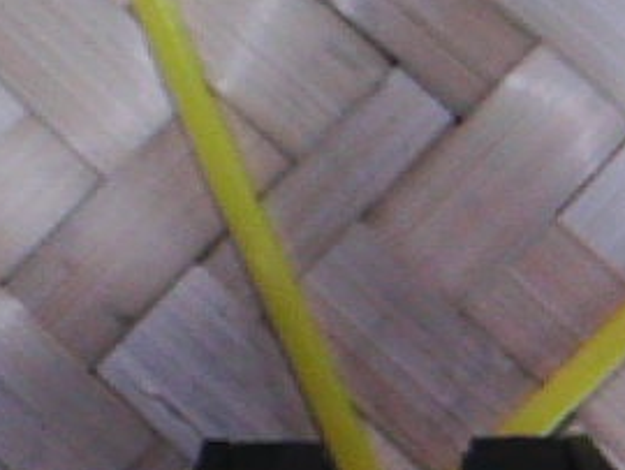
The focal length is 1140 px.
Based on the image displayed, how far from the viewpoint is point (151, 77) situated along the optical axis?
13.7 centimetres

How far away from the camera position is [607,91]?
0.136m

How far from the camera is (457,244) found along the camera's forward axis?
13.3 cm

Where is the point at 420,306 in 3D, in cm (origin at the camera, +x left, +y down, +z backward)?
(-1.3, 0.8, -13.2)

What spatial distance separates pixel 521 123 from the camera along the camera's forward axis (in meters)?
0.135

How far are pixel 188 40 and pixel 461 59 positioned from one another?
0.108 ft

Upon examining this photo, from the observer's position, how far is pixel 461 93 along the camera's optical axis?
137mm

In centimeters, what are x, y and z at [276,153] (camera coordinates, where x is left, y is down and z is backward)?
(0.4, -1.0, -13.5)

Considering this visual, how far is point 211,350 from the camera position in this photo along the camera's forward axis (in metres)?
0.133

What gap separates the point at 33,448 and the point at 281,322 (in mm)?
31

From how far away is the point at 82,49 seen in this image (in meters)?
0.138

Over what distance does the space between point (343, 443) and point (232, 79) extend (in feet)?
0.147

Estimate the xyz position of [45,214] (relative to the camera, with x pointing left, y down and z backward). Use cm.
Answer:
(3.1, -0.2, -13.5)

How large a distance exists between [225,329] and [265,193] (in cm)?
1.7

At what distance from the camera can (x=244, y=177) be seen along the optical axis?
134 mm

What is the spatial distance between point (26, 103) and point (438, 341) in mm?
56

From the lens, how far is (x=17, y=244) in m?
0.135
